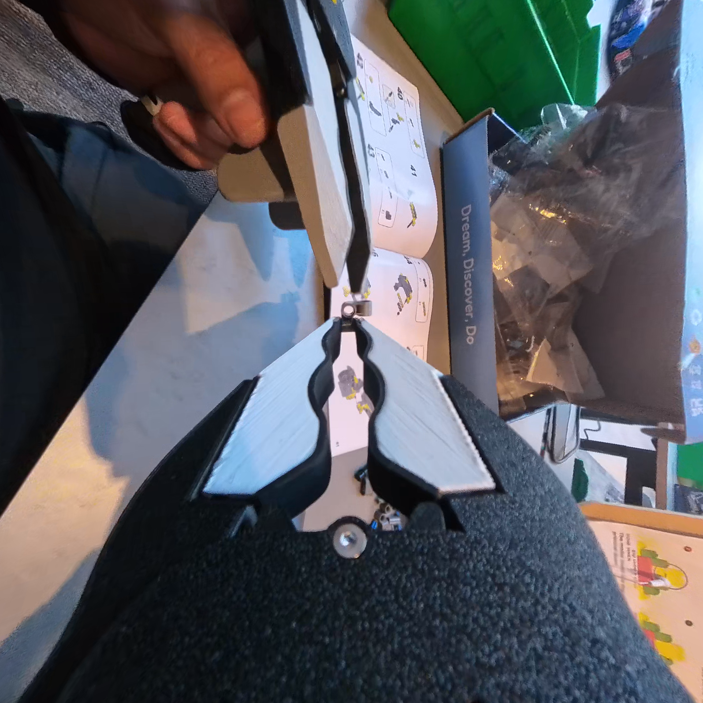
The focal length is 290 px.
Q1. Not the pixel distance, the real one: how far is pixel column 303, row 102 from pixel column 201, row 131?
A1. 7.4cm

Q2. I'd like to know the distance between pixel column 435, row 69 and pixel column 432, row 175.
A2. 11.7cm

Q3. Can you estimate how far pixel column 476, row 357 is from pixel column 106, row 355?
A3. 31.4cm

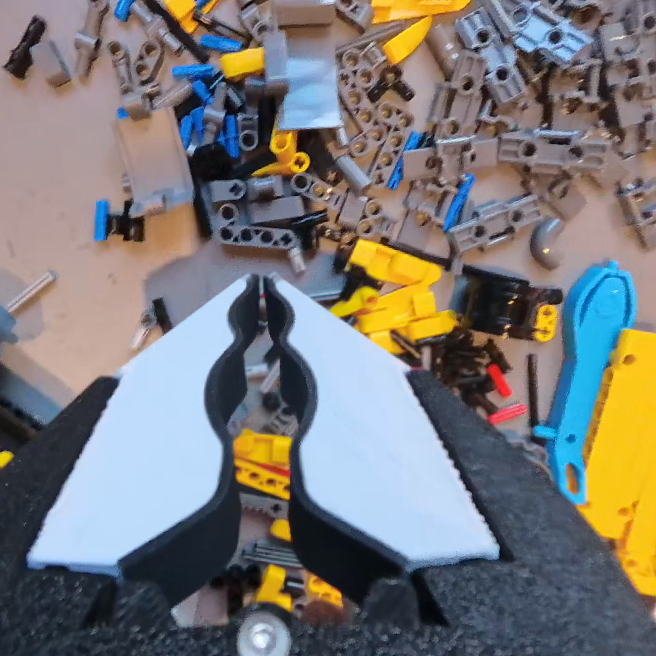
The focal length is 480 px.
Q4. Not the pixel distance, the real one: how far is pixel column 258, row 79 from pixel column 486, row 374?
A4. 15.2cm

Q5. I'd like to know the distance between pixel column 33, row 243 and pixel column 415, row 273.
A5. 15.8cm

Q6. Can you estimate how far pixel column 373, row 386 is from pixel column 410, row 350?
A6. 11.6cm

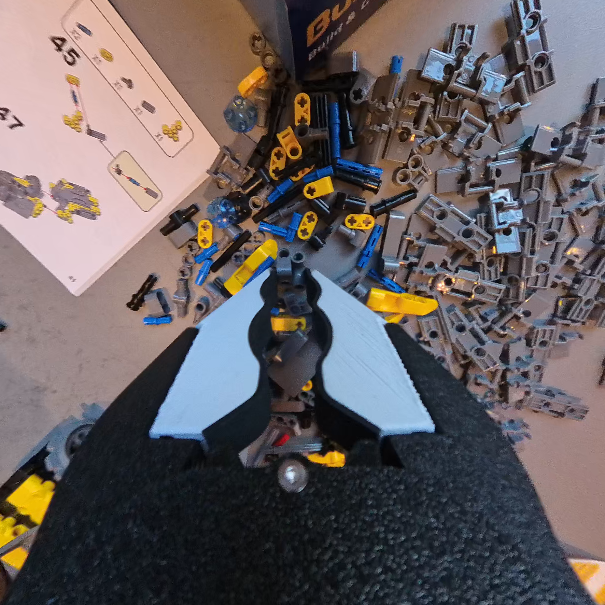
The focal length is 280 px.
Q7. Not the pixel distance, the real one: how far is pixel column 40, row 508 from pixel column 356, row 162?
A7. 27.4cm

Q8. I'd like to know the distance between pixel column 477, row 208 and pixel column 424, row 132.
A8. 4.8cm

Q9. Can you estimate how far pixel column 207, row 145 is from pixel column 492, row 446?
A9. 16.5cm

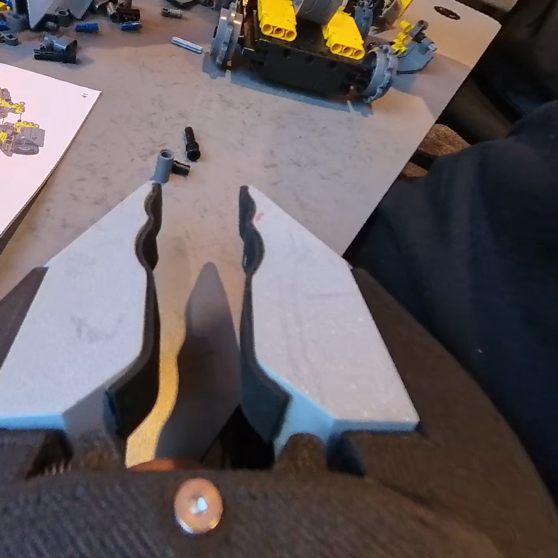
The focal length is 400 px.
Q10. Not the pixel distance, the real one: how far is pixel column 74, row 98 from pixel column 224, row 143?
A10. 8.8cm

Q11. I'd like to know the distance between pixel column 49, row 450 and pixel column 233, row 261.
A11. 12.5cm

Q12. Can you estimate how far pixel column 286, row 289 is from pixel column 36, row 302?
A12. 5.3cm

